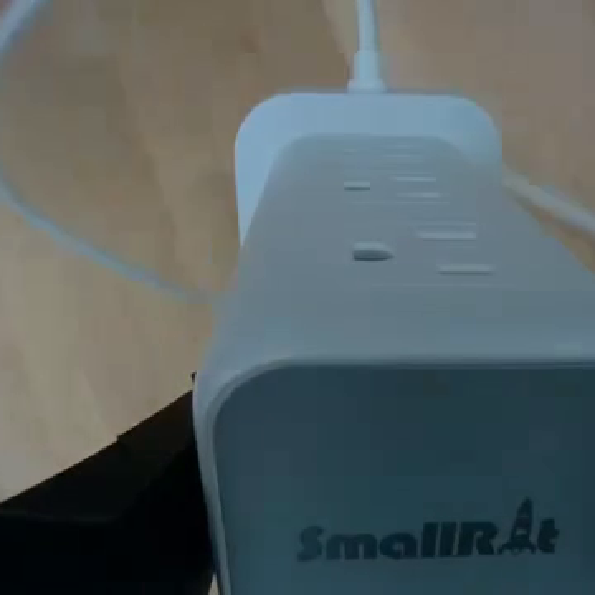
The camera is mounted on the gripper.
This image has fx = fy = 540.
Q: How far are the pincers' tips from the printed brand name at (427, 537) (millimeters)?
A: 42 millimeters
